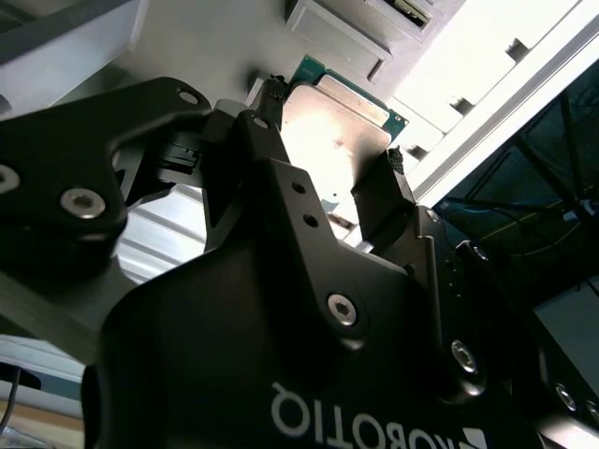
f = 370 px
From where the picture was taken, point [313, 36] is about 195 millimeters away.
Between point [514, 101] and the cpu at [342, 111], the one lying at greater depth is point [514, 101].
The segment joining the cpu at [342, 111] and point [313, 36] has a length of 73 millimeters.
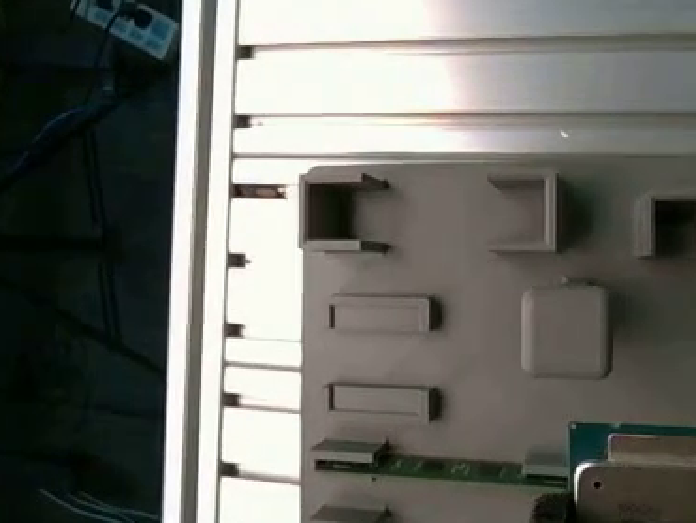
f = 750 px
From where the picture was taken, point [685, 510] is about 139 millimeters away.
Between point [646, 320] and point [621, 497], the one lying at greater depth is point [646, 320].
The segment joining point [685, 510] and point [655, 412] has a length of 187 millimeters.
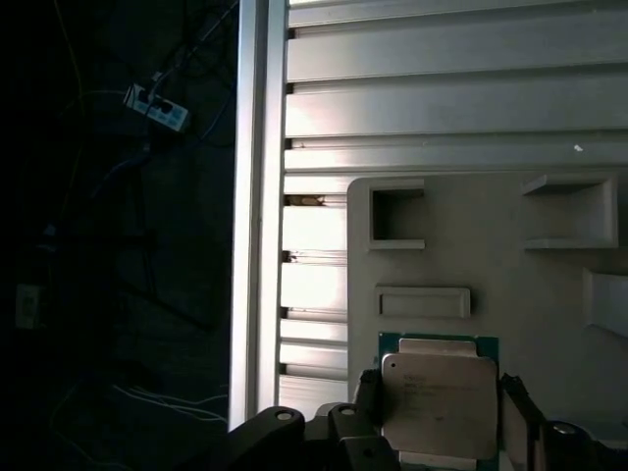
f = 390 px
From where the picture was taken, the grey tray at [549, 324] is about 226 millimeters away.
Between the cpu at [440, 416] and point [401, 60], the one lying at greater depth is point [401, 60].
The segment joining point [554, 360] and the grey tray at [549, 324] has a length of 21 millimeters.
